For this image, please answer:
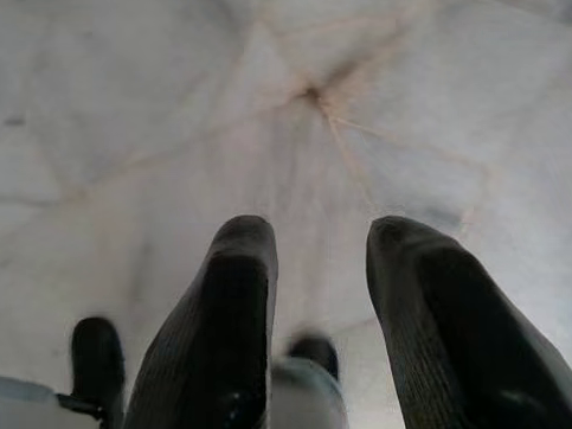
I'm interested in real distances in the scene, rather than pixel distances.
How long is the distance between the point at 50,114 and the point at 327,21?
1.492ft

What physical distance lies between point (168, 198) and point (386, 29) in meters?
0.39

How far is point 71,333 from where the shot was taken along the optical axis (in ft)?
2.12

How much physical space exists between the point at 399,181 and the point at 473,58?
0.643ft

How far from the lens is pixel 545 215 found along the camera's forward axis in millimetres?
616

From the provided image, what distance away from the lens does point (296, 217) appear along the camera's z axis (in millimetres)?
641

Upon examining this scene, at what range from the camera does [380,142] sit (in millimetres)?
643

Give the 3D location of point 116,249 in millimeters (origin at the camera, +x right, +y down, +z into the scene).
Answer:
(-240, 49, 657)

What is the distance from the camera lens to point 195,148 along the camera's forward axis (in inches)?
26.24

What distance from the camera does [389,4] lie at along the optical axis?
0.67 m

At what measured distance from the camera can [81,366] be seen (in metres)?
0.59

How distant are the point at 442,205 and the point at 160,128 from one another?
40.5 centimetres

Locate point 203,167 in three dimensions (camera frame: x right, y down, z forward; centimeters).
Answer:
(-11.8, -6.6, 66.1)

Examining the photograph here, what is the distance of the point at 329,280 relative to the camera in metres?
0.63

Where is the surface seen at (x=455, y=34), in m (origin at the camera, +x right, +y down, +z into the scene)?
(0.230, -0.245, 0.654)

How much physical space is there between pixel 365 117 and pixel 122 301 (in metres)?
0.42

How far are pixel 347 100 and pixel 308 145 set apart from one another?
82 mm

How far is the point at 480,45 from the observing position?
65.0cm
